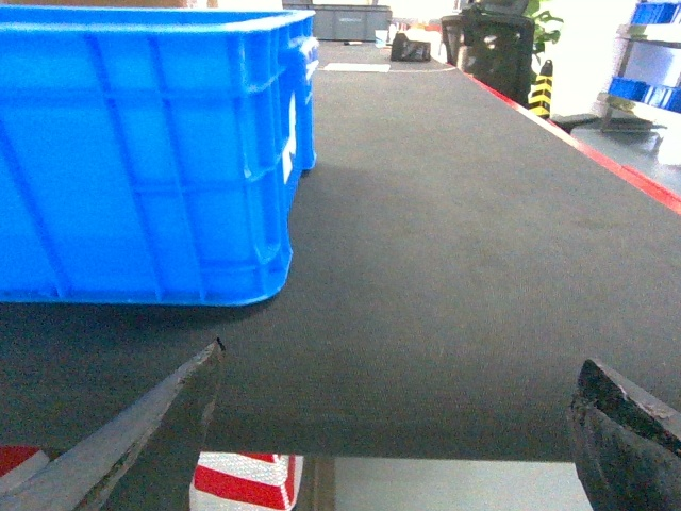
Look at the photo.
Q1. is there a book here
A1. nope

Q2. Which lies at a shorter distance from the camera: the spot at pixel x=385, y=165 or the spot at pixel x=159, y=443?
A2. the spot at pixel x=159, y=443

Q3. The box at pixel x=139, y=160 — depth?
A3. 24.0 cm

